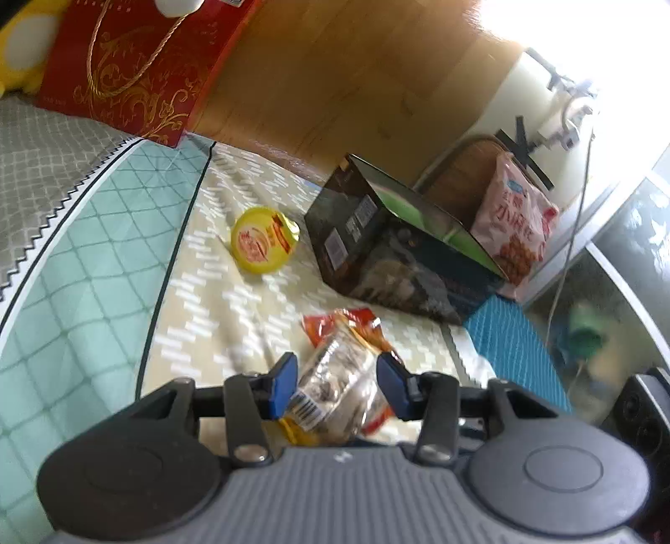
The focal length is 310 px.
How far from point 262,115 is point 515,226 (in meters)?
0.449

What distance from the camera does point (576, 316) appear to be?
0.603 metres

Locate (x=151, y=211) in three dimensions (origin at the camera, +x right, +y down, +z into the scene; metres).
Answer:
(-0.138, -0.054, 0.189)

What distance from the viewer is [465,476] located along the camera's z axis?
0.050 meters

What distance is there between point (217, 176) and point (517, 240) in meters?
0.488

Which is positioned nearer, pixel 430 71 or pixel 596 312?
pixel 430 71

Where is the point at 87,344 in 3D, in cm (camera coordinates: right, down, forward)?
(-11.6, 2.6, 10.4)

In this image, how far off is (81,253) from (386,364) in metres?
0.174

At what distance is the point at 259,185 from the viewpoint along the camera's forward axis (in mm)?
320

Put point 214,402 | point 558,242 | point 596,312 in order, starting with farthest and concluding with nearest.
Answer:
point 558,242
point 596,312
point 214,402

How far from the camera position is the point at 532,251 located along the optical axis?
1.668ft

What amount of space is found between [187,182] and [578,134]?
2.008 feet

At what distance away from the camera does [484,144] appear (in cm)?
45.9

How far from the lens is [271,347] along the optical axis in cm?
17.8

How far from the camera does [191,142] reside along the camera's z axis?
12.26 inches

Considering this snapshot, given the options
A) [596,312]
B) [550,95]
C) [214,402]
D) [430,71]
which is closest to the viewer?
[214,402]

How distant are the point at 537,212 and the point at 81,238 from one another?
66.4cm

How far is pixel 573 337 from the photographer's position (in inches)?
23.49

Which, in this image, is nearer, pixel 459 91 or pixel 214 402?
pixel 214 402

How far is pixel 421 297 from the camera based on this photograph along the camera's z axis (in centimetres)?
29.4

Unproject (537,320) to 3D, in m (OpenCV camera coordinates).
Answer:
(0.509, 0.088, 0.701)

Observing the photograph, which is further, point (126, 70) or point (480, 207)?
point (480, 207)

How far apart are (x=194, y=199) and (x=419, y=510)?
9.88 inches
